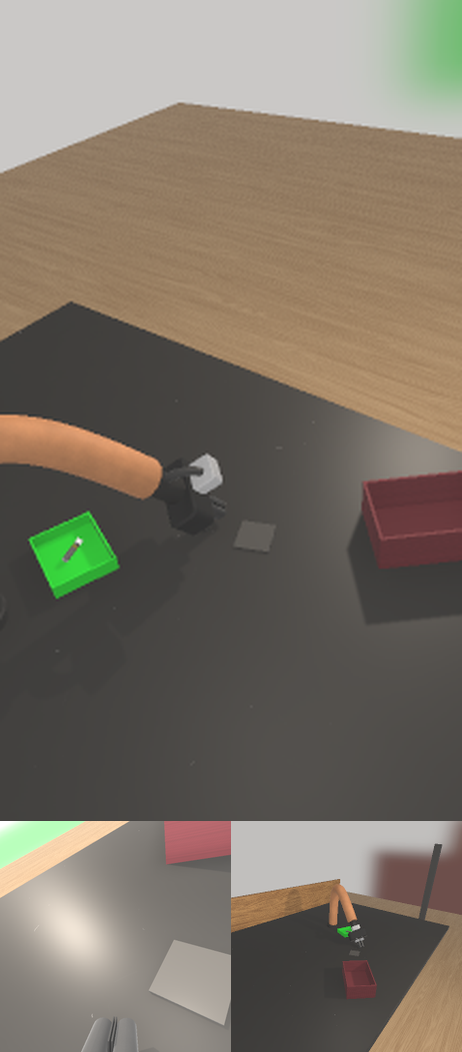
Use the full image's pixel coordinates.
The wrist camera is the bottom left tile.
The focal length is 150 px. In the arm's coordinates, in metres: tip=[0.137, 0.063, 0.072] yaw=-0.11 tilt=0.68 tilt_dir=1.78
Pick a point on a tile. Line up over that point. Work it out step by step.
Tile: pixel (197, 979)
Going straight down, the gripper lands at: (120, 1033)
Offset right in the picture ~ 0.064 m
Offset up in the picture ~ 0.037 m
Picture right, in the arm's axes = (cos(yaw), sin(yaw)) = (cos(-0.11), sin(-0.11)) = (0.994, -0.110)
Picture up, in the arm's axes = (-sin(yaw), cos(yaw)) = (0.110, 0.994)
Move = offset right * picture right + offset up * picture up = 0.064 * (0.994, -0.110) + 0.037 * (0.110, 0.994) = (0.068, 0.030) m
Goal = tip + move = (0.137, 0.063) + (0.068, 0.030) = (0.205, 0.093) m
Length of the move = sqrt(0.068**2 + 0.030**2) = 0.074 m
Lined up before moving (within 0.02 m)? 0.074 >= 0.02, so no
